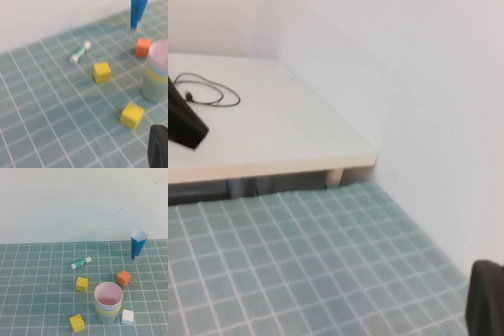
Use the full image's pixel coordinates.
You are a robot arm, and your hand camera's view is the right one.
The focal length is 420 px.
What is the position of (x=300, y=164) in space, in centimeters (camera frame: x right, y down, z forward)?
(-7.0, -0.6, 83.9)

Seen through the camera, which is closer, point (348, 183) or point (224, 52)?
point (348, 183)

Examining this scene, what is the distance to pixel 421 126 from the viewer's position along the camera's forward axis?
0.81m

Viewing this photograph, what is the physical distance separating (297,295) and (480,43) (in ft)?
1.58

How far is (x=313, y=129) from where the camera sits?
37.57 inches

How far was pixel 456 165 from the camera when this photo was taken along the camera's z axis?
2.463ft

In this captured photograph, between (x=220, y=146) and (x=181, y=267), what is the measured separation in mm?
252

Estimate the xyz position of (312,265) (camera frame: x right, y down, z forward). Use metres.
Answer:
(-0.039, 0.163, 0.703)

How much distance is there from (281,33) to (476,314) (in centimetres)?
122.2

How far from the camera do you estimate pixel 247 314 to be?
0.59 m

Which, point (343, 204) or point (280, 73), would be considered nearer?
point (343, 204)

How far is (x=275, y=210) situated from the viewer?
0.80 m

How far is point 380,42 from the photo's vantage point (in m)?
0.87

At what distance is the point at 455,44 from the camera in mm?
712

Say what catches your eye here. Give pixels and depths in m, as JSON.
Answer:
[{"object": "white desk", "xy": [250, 133], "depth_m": 0.870}]

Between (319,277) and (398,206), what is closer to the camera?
(319,277)

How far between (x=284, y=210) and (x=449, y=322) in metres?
0.35

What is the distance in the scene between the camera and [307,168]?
0.85m
